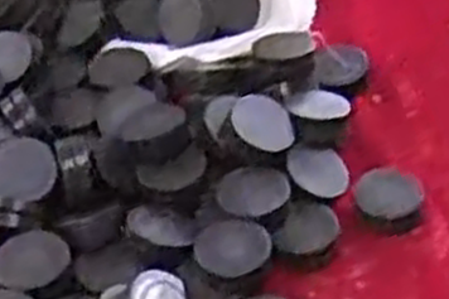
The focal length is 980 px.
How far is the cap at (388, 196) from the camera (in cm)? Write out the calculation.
Edges: (352, 199), (424, 199)
Real size ≈ 3.4 cm
Size in the image = 424 − 352 = 72 px
Depth = focal length × real size / size in the image = 980 × 3.4 / 72 = 46.3 cm
